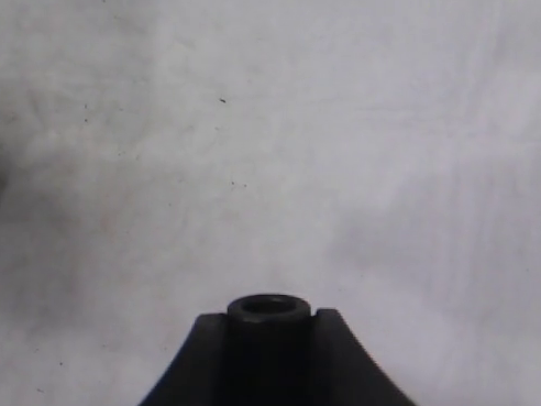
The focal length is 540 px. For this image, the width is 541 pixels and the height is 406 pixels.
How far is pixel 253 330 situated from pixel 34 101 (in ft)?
0.686

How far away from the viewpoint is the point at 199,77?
0.250 meters

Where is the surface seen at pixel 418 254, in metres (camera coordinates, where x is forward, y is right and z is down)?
(0.225, 0.061, 0.021)

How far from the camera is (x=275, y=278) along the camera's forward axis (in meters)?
0.235

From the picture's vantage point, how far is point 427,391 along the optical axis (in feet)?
0.723

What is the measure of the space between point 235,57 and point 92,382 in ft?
0.525

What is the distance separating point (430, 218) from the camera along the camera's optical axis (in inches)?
8.89

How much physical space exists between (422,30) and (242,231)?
0.117 m

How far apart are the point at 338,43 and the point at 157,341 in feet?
0.507

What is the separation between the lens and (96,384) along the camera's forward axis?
0.803 feet

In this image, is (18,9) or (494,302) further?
(18,9)

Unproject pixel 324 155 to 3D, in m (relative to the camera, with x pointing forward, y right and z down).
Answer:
(0.236, 0.024, -0.021)

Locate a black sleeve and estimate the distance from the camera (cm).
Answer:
[268,375], 10.4 cm

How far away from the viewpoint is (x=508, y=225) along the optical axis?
22.0 centimetres

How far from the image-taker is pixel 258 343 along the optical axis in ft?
0.338

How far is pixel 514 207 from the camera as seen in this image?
0.722 ft
